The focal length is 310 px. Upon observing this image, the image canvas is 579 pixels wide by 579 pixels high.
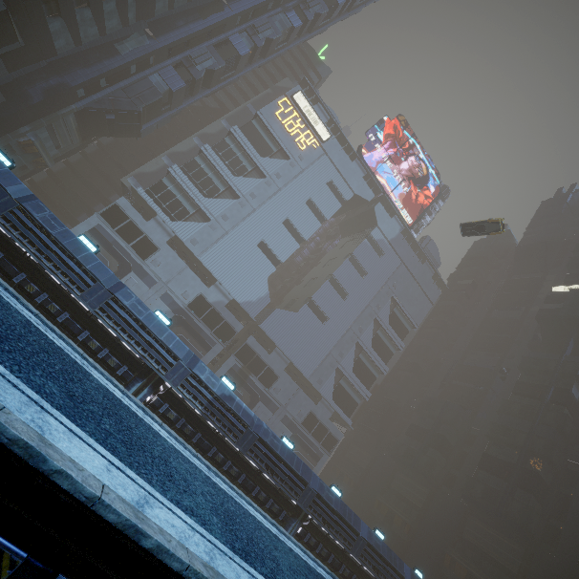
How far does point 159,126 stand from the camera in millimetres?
43537

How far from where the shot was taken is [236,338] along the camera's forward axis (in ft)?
165

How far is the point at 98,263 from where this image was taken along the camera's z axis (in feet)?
54.6

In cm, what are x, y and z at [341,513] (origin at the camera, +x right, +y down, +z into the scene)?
(366, 1567, 2163)

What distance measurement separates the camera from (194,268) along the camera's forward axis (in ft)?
152

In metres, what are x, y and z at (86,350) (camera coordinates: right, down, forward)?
(-10.77, 3.21, 16.40)

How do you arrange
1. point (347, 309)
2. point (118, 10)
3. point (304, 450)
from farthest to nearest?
point (347, 309)
point (304, 450)
point (118, 10)

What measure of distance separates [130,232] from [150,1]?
25.7m

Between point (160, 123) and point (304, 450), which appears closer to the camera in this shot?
point (160, 123)

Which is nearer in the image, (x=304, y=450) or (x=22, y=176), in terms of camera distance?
(x=22, y=176)

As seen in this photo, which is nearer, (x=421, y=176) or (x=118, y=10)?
(x=118, y=10)

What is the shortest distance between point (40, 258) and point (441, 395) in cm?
5919

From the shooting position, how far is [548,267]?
201 feet

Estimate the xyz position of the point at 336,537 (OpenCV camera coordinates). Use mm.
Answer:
(3391, 17660, 22054)

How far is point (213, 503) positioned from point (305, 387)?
161 feet

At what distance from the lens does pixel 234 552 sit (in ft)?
15.4

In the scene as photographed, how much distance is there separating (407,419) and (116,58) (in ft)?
223

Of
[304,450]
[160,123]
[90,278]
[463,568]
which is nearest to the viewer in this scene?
[90,278]

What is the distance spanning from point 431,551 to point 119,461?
4987cm

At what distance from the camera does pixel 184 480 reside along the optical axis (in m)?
5.60

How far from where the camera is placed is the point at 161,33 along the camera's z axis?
3604cm

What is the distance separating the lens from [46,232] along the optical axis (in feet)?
50.7

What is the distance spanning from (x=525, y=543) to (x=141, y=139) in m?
79.0
